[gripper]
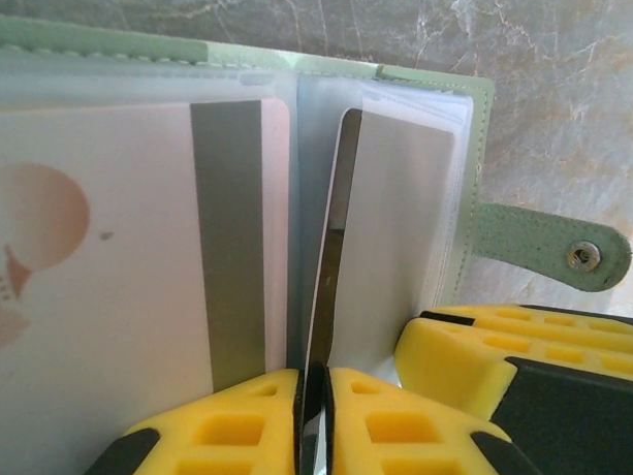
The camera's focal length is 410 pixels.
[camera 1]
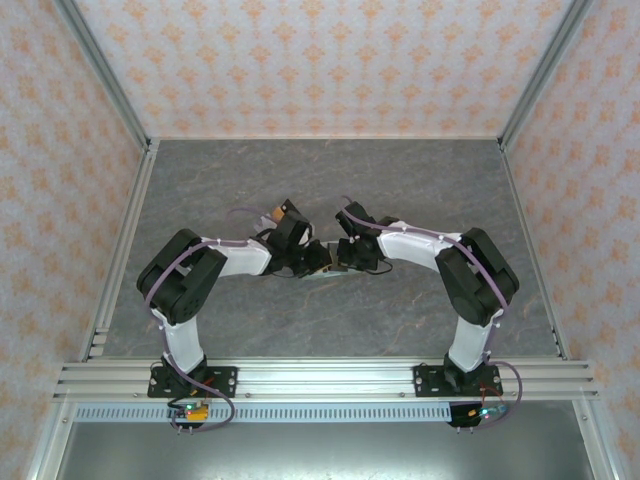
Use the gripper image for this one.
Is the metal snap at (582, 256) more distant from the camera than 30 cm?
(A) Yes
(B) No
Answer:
B
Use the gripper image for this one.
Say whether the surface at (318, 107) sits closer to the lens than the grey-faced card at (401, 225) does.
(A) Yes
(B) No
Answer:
A
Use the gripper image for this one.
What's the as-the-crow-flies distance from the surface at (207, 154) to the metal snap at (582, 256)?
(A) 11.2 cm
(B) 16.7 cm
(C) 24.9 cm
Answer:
A
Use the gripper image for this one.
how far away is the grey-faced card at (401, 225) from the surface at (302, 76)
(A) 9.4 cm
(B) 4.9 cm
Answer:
B
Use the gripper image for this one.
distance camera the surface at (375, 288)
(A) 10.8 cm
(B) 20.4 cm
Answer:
A
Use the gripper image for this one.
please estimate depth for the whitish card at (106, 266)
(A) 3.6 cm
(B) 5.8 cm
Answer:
B
